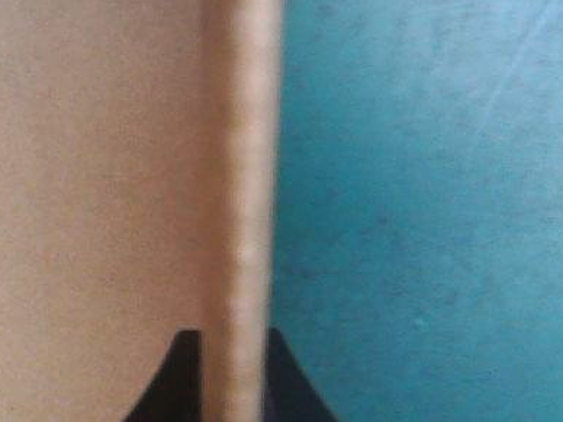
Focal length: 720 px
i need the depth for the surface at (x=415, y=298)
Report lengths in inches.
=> Maybe 6.5 inches.
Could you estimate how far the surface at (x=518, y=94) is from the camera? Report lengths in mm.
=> Roughly 152 millimetres.
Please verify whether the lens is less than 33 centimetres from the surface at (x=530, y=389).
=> Yep
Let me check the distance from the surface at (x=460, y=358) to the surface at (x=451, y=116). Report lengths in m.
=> Approximately 0.056 metres.
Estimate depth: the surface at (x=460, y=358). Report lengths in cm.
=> About 16.9 centimetres.
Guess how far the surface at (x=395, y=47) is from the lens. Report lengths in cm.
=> 15.0 centimetres from the camera.
